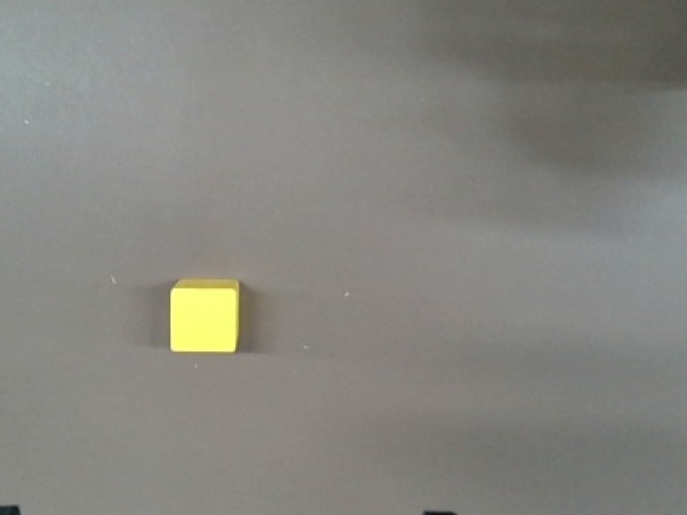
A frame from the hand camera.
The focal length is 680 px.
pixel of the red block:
Can't see any red block.
